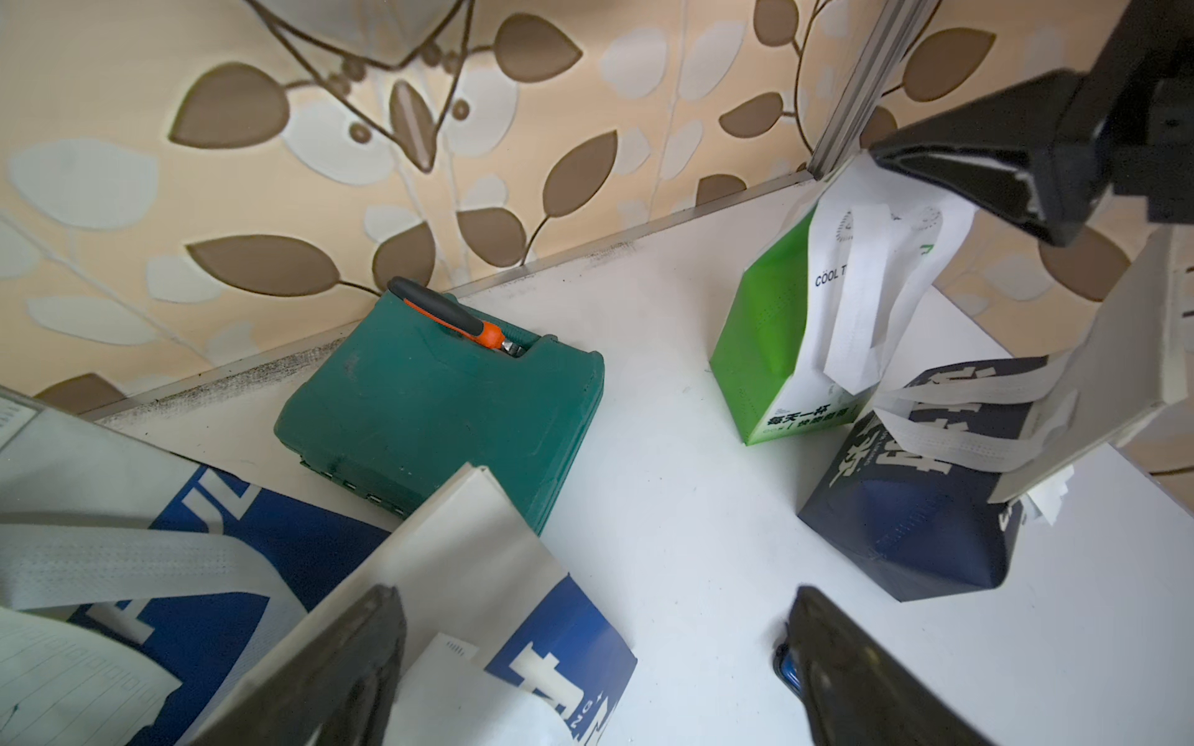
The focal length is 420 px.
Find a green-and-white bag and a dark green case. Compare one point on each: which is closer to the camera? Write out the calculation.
Green-and-white bag: pixel (818, 319), depth ≈ 27.6 cm
Dark green case: pixel (416, 402), depth ≈ 36.3 cm
Compare the depths: 27.6 < 36.3
Closer to the camera: green-and-white bag
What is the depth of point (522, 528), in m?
0.15
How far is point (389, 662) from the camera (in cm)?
9.0
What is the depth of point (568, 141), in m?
0.45
